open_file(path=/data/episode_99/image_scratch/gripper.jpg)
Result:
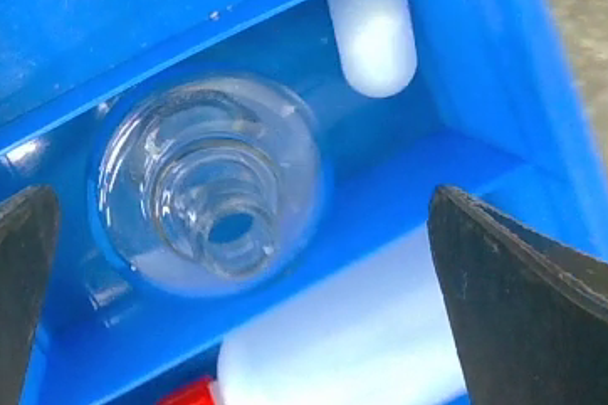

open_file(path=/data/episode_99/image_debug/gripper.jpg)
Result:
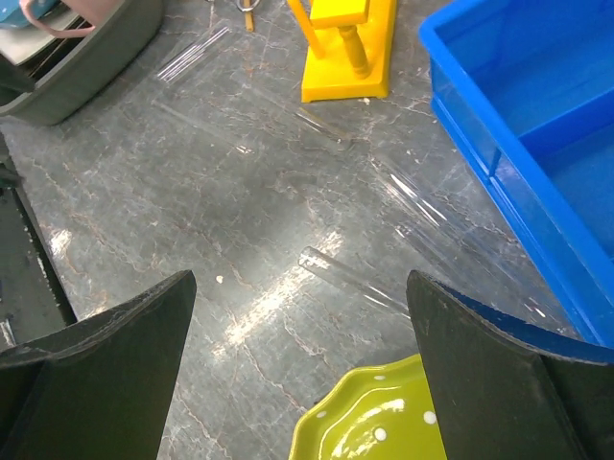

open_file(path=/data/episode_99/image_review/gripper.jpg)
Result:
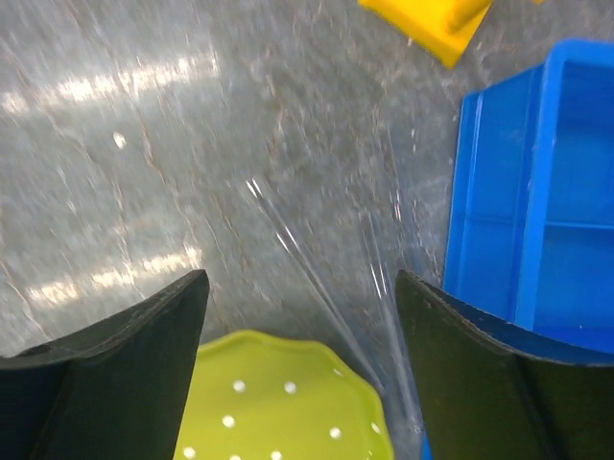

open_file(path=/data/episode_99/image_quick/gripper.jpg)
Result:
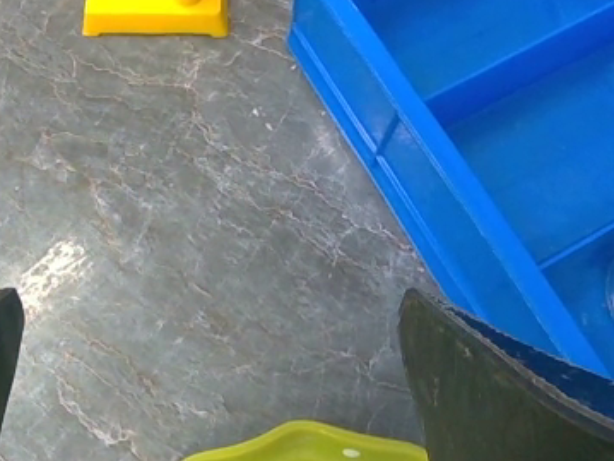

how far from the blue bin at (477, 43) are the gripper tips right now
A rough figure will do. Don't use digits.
eleven inches
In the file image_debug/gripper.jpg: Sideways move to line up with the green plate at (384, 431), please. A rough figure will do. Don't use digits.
right: two inches
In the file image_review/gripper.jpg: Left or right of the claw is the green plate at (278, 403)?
left
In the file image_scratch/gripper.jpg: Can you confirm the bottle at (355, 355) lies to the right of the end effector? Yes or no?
yes
